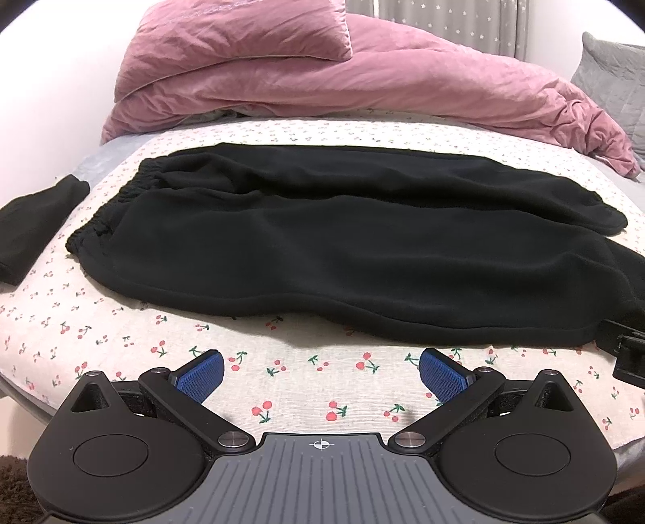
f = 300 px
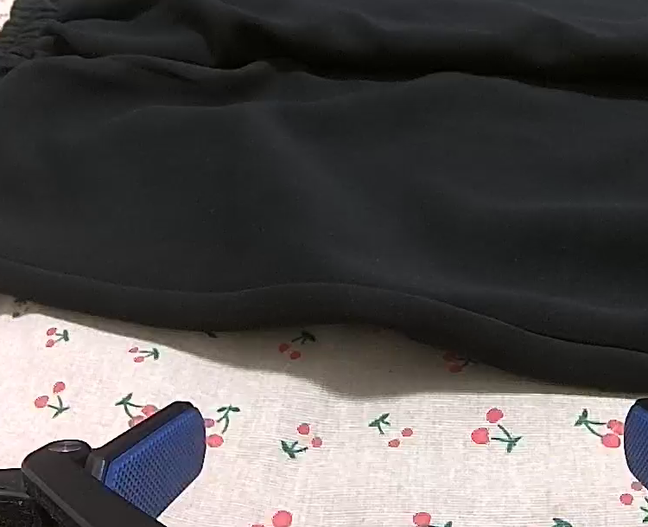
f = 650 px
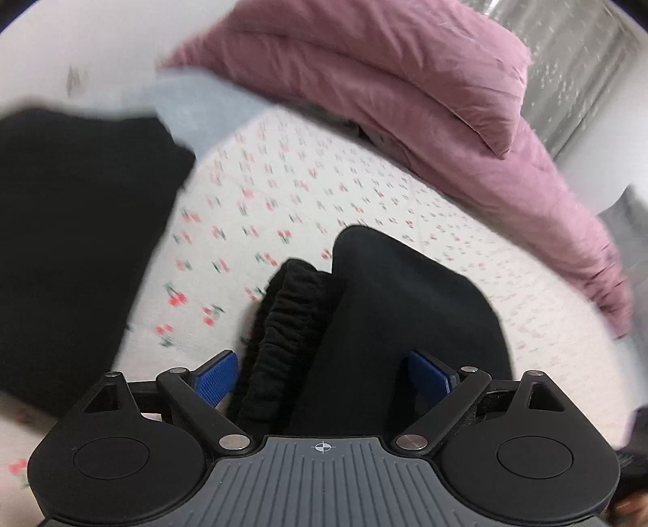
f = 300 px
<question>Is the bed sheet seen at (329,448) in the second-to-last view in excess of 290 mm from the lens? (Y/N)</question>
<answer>N.</answer>
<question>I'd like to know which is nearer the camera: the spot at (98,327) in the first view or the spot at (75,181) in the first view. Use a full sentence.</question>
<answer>In the depth comparison of the spot at (98,327) in the first view and the spot at (75,181) in the first view, the closer one is the spot at (98,327) in the first view.</answer>
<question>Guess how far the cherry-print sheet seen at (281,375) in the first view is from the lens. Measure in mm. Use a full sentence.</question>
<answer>The photo places the cherry-print sheet seen at (281,375) in the first view at a depth of 189 mm.</answer>
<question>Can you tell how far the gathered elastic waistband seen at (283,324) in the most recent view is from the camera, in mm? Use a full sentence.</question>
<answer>The gathered elastic waistband seen at (283,324) in the most recent view is at a depth of 149 mm.</answer>
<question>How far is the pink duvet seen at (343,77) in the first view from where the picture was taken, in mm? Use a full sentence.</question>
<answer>The pink duvet seen at (343,77) in the first view lies at roughly 562 mm from the camera.</answer>
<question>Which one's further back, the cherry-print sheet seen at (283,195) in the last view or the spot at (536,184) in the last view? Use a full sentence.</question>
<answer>Of the cherry-print sheet seen at (283,195) in the last view and the spot at (536,184) in the last view, the one farther from the camera is the spot at (536,184) in the last view.</answer>
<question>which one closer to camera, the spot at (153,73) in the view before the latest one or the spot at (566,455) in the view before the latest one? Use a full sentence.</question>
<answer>Comparing how far the spot at (153,73) in the view before the latest one and the spot at (566,455) in the view before the latest one are from the camera, the nearer is the spot at (566,455) in the view before the latest one.</answer>
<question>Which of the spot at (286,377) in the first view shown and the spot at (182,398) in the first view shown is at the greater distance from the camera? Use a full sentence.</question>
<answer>Of the spot at (286,377) in the first view shown and the spot at (182,398) in the first view shown, the one sitting further away is the spot at (286,377) in the first view shown.</answer>
